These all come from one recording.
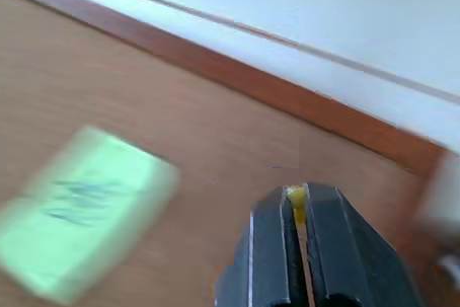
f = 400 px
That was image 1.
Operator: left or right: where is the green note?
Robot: left
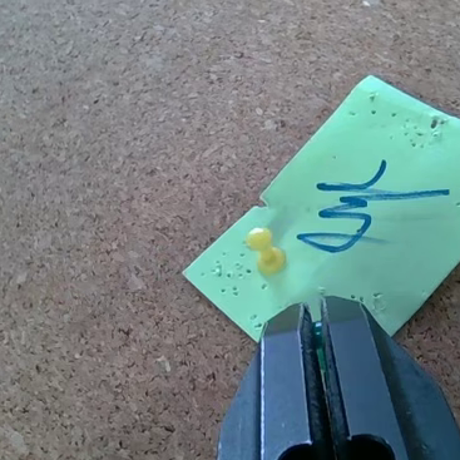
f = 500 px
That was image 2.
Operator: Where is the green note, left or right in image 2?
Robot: right
